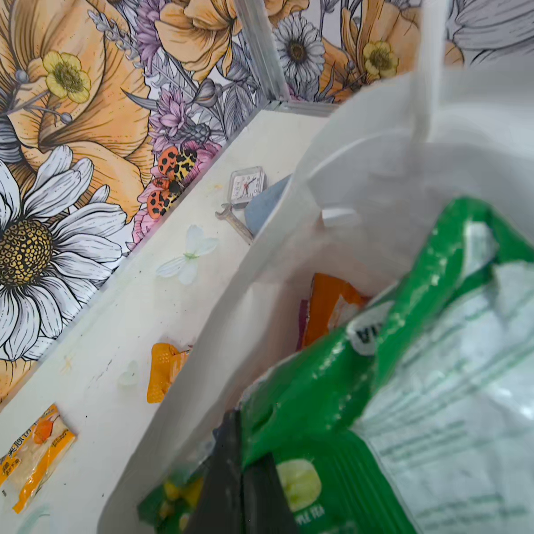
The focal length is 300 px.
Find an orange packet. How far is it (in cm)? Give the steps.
Position in the image: (23, 470)
Opposite edges: (16, 440), (51, 473)
Apparent size = sqrt((51 - 16)**2 + (473 - 440)**2) = 48 px
Actual size ~ 6.4 cm
Distance = focal length * actual size / apparent size = 300 * 6.4 / 48 = 40.0 cm
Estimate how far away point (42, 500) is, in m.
0.378
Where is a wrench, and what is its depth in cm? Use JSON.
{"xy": [224, 214], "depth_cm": 51.2}
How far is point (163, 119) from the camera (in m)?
0.549
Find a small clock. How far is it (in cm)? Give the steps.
Position in the image: (248, 179)
Opposite edges: (229, 191), (266, 183)
Apparent size = sqrt((266 - 229)**2 + (191 - 183)**2) = 38 px
Actual size ~ 6.2 cm
Distance = focal length * actual size / apparent size = 300 * 6.2 / 38 = 48.9 cm
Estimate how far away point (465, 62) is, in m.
0.425
